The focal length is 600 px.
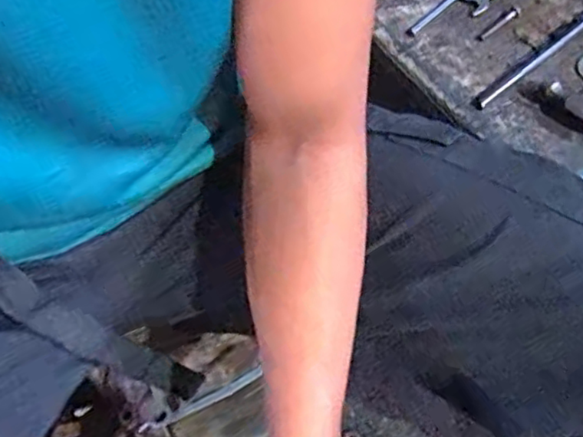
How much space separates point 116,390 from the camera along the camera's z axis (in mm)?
883

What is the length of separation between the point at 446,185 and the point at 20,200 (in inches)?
9.62

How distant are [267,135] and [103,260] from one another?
0.511 feet

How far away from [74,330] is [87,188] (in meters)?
0.13

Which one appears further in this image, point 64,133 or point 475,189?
point 475,189

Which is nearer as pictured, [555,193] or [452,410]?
[555,193]

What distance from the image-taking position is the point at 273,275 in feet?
1.24

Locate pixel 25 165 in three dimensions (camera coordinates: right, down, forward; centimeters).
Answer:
(-12.3, -2.7, 32.6)

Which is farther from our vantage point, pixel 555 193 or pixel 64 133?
pixel 555 193

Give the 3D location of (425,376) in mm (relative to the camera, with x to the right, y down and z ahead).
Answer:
(185, 215, 821)

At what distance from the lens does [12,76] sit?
0.27m

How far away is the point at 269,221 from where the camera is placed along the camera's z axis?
373mm

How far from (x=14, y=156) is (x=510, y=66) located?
0.47m

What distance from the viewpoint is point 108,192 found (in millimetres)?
381

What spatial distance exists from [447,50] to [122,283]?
1.303ft

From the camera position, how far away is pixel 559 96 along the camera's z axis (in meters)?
0.55

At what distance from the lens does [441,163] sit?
400 millimetres

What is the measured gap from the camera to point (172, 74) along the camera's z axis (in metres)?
0.30

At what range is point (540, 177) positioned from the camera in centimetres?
38.4

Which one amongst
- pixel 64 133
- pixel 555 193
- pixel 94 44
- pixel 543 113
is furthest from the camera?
pixel 543 113

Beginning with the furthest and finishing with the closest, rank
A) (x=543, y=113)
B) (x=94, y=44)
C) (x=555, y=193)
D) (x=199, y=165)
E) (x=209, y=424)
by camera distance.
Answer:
(x=209, y=424)
(x=543, y=113)
(x=199, y=165)
(x=555, y=193)
(x=94, y=44)

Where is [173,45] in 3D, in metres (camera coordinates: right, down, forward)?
(-0.050, -0.078, 0.284)

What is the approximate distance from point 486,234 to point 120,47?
23.5 centimetres
